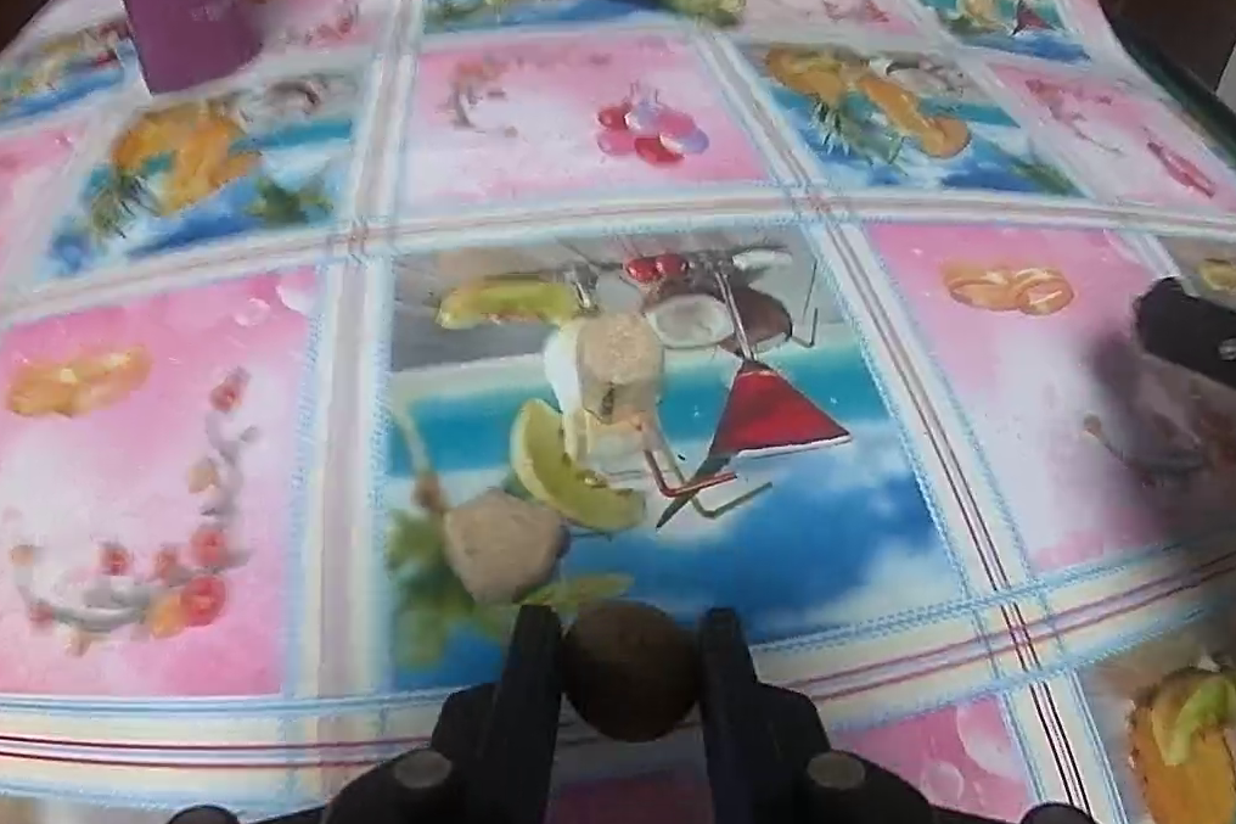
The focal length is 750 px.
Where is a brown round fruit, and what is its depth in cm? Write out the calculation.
Position in the image: (629, 668)
Edges: (631, 601), (631, 743)
Size in pixels = 743 - 601 = 142 px
Physical size ≈ 2.3 cm
Depth = focal length · physical size / size in pixels = 750 · 2.3 / 142 = 12.1 cm
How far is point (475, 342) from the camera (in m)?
0.190
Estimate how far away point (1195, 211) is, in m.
0.273
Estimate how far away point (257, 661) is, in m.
0.136
